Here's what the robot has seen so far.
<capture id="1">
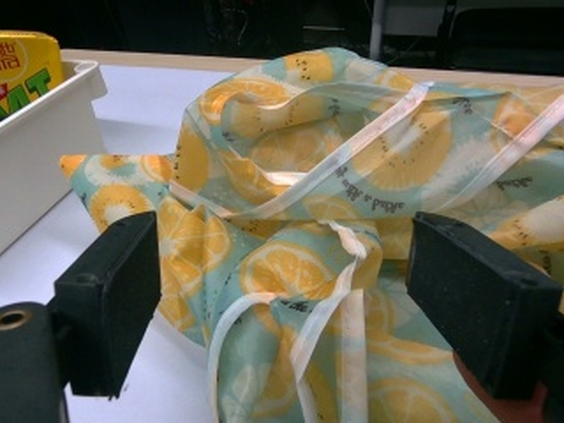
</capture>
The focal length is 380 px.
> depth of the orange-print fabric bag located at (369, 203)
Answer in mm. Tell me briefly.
About 164 mm from the camera.
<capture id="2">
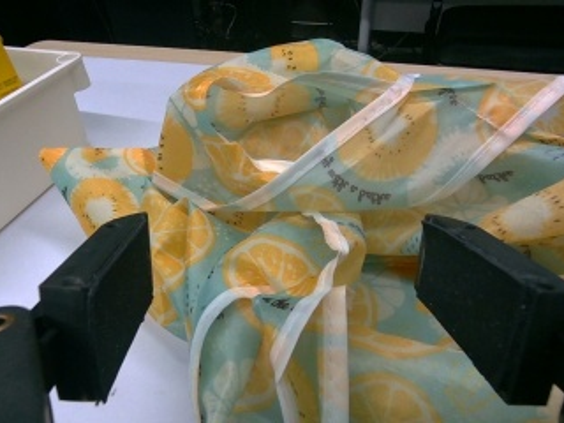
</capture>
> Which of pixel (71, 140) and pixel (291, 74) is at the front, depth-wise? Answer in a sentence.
The nearer one is pixel (291, 74).
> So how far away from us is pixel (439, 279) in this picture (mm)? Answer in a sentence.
Pixel (439, 279) sits about 90 mm away.
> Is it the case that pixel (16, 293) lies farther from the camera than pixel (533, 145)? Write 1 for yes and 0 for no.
1
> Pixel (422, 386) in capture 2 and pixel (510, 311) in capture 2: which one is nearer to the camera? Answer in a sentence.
Pixel (510, 311) in capture 2 is closer.
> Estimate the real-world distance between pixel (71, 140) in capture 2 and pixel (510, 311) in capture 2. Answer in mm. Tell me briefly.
Somewhere around 325 mm.
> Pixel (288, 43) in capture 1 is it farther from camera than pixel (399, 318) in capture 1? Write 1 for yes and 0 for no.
1
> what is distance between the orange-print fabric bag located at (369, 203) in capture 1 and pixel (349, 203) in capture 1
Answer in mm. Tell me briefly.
About 8 mm.
